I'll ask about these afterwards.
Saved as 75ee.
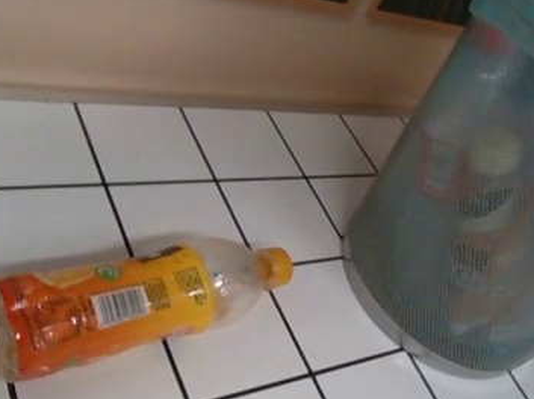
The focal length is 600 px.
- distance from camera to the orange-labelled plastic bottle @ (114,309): 0.353 m
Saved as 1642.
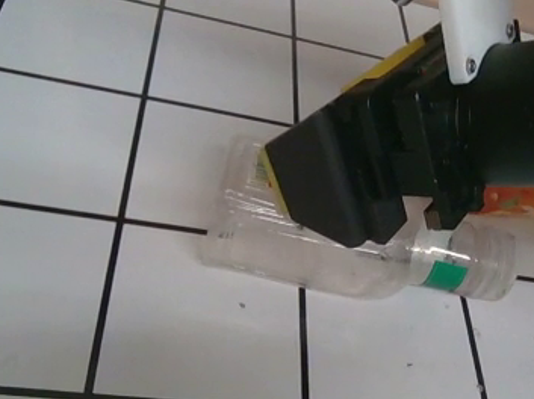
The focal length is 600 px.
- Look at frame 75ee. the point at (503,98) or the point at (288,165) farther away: the point at (288,165)
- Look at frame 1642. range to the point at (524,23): 0.609 m
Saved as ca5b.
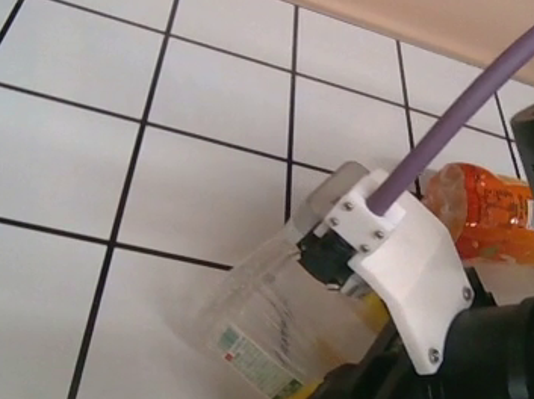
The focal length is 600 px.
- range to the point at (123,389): 0.281 m
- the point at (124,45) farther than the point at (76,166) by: 0.084 m
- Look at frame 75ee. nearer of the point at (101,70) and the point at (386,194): the point at (386,194)
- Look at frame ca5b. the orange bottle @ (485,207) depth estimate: 0.362 m
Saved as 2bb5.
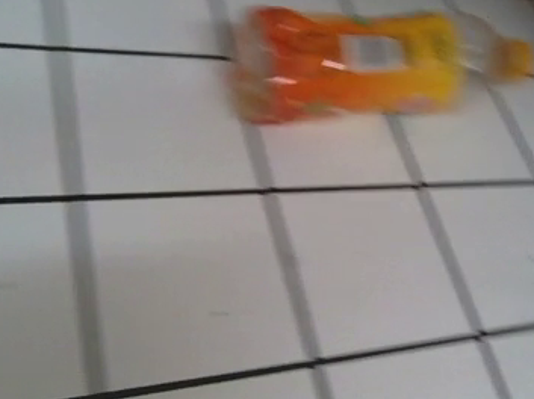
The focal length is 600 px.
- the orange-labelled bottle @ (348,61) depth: 0.329 m
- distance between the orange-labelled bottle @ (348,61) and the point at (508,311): 0.167 m
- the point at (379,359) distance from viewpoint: 0.291 m
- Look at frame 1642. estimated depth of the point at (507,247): 0.322 m
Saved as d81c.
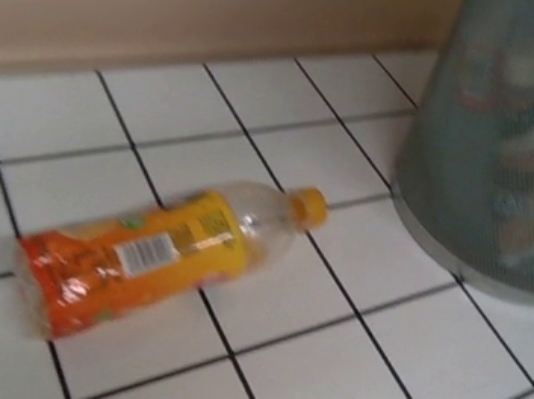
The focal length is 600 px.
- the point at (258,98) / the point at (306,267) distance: 0.198 m
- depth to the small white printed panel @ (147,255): 0.351 m
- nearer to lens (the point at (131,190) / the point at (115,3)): the point at (131,190)
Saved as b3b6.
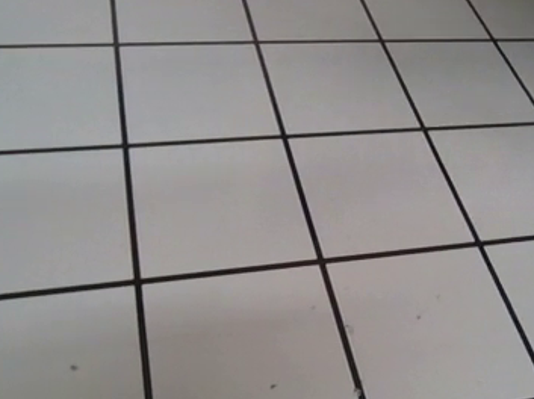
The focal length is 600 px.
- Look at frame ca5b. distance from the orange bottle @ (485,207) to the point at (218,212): 0.164 m
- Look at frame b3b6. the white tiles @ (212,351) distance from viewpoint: 0.291 m
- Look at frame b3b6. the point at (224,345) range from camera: 0.294 m
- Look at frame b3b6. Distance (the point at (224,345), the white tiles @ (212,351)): 0.007 m
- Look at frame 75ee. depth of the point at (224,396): 0.399 m
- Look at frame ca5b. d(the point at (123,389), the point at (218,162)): 0.167 m
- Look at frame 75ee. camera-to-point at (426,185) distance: 0.454 m
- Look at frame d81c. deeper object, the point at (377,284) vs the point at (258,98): the point at (258,98)
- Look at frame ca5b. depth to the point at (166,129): 0.403 m
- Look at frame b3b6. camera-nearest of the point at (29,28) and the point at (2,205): the point at (2,205)
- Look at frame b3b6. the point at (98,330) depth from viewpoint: 0.293 m
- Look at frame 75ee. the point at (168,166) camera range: 0.537 m
